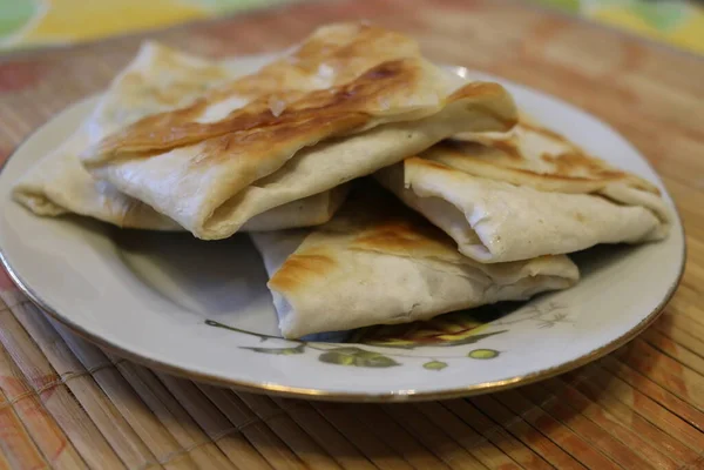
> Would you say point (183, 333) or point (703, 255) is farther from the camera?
Point (703, 255).
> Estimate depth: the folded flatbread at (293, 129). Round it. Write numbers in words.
Thirty-two centimetres.
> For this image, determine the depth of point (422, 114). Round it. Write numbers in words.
Thirty-three centimetres.
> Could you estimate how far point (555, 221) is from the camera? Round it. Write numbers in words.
Thirty-two centimetres.
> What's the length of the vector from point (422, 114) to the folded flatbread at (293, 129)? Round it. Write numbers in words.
Four centimetres.
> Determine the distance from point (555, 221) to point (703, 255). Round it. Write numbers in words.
Nine centimetres.
